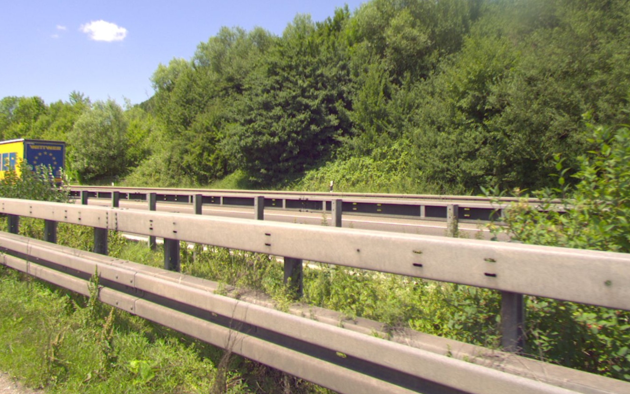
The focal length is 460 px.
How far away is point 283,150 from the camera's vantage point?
3146cm

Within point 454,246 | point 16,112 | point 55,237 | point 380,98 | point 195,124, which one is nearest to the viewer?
point 55,237

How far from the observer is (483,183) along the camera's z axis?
23.2 metres

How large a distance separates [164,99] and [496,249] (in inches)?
1941

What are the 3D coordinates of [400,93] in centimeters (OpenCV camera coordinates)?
(525, -621, 2848)

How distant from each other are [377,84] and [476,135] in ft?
25.8

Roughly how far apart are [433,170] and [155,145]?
1450 inches

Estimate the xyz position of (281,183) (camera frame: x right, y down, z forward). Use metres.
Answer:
(-2.39, -0.98, 32.84)

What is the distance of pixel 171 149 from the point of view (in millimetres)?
41754

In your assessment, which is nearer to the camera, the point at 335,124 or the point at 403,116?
the point at 403,116

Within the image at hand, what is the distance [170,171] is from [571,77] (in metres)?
32.2

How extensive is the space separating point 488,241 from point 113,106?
47.1m

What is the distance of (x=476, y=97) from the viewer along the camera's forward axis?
906 inches

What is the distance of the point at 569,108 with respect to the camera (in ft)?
65.9

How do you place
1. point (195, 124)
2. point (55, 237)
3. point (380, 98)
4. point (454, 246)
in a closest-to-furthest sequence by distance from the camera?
point (55, 237) → point (454, 246) → point (380, 98) → point (195, 124)

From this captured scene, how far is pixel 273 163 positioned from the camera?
3319 centimetres

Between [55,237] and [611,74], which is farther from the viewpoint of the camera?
[611,74]

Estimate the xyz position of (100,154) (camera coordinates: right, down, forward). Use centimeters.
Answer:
(-2211, -428, 4702)

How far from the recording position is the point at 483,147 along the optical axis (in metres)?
23.1

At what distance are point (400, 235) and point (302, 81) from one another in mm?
20877

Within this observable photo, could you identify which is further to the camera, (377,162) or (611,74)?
(377,162)

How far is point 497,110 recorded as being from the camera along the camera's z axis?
23.1 metres

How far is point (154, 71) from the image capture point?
54.5 metres
